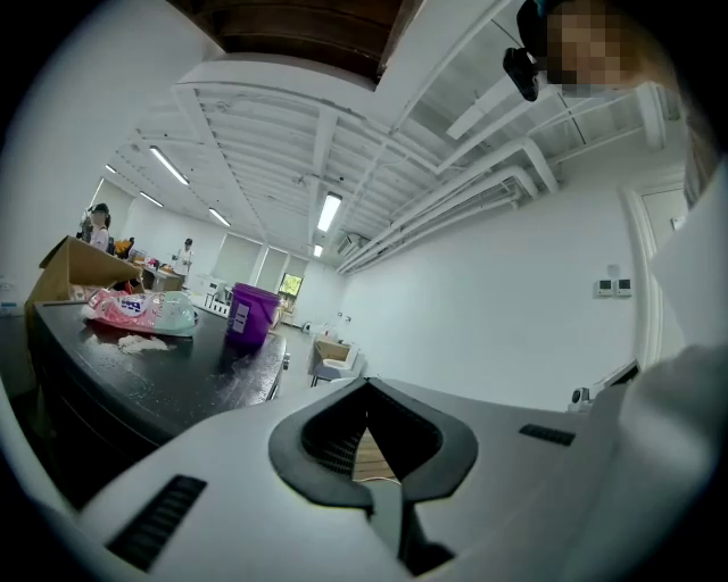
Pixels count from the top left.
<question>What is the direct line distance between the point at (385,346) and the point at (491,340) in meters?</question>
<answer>about 1.50 m</answer>
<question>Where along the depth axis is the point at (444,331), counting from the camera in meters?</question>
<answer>about 1.49 m</answer>
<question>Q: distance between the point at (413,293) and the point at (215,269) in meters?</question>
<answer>about 4.82 m</answer>
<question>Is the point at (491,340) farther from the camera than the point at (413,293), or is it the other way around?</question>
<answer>the point at (413,293)</answer>
